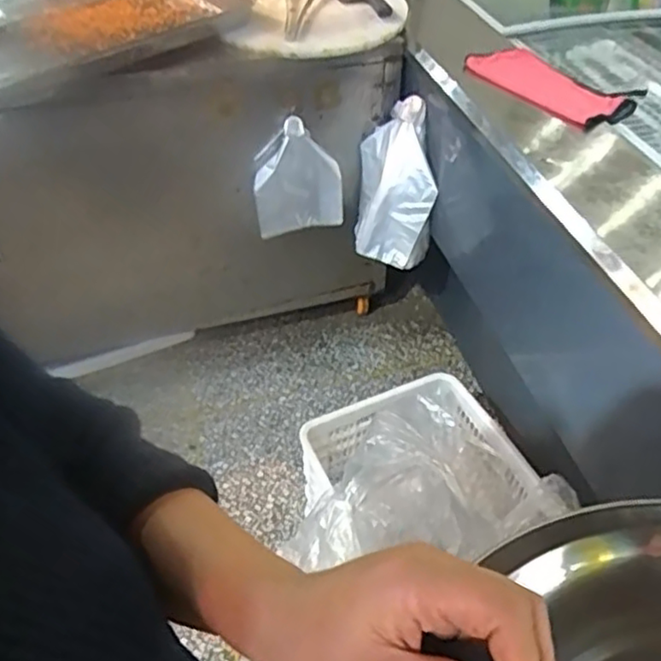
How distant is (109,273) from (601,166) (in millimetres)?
1158

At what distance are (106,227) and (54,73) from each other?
0.408 m

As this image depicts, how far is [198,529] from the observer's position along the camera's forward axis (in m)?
0.336

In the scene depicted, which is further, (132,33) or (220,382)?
(220,382)

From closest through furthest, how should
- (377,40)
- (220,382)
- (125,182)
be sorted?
(377,40), (125,182), (220,382)

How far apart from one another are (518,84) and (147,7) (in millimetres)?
862

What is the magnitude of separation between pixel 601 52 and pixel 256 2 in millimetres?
1176

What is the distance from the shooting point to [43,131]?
4.781ft

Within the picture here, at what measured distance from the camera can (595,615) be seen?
40.7cm

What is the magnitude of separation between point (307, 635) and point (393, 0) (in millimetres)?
1472

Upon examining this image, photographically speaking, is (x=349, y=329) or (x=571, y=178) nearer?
(x=571, y=178)

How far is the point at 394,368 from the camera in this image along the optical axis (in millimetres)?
1865

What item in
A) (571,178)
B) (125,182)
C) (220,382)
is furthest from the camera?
(220,382)

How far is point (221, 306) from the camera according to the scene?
5.512 feet

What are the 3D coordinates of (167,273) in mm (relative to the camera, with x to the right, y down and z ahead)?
(-403, -141, 1628)

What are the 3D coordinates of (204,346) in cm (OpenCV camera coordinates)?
(-37.0, 4.6, 192.9)

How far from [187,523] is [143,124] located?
125.6 cm

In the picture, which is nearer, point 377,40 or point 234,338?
point 377,40

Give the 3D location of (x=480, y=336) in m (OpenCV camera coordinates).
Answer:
(0.338, 0.013, 1.481)

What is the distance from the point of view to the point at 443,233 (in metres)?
1.515

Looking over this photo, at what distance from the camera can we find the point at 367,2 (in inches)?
56.13

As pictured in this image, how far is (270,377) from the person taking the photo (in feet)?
5.922

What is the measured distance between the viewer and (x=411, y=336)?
1.948 meters
